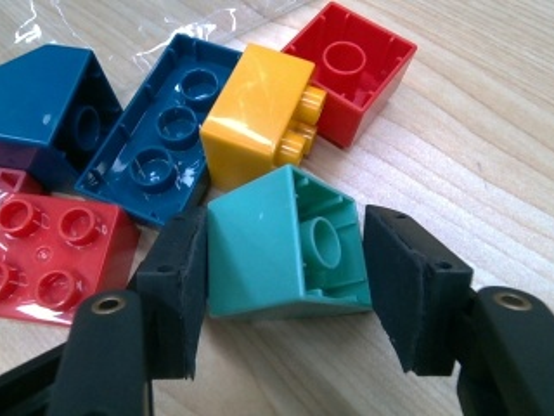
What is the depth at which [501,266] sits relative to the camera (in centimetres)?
11.4

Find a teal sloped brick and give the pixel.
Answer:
(281, 248)

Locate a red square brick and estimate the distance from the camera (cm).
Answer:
(350, 65), 11.8 cm

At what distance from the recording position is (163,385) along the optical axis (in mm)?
96

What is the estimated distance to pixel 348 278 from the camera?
92 millimetres

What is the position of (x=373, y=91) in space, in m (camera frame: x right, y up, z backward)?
(0.030, 0.036, -0.119)

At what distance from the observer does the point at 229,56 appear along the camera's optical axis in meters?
0.12

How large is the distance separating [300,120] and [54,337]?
0.293ft

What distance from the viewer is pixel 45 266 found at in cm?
8.9

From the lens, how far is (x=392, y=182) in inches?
4.83

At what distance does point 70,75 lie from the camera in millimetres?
95

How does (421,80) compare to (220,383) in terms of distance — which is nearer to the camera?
(220,383)

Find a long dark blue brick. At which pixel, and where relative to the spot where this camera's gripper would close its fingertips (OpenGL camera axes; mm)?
[167,130], offset (-36, 31, -3)

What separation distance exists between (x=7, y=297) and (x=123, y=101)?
7.4cm

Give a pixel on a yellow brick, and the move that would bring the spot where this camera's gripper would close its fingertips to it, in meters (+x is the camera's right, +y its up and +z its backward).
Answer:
(257,113), offset (-0.007, 0.030, 0.020)

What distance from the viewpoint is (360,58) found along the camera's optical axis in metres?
0.11

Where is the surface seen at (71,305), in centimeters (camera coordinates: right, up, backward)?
(-4.8, -2.3, -8.6)

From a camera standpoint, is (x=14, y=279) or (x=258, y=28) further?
(x=258, y=28)

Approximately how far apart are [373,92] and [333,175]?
2.8 centimetres

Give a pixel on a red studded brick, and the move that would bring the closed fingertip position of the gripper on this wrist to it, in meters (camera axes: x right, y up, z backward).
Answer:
(49, 255), offset (-0.058, -0.005, 0.023)

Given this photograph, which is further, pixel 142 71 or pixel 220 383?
pixel 142 71

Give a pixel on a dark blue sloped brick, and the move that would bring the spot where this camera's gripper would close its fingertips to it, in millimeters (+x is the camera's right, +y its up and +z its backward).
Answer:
(35,97), offset (-63, 35, 21)

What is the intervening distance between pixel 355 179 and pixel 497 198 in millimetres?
45
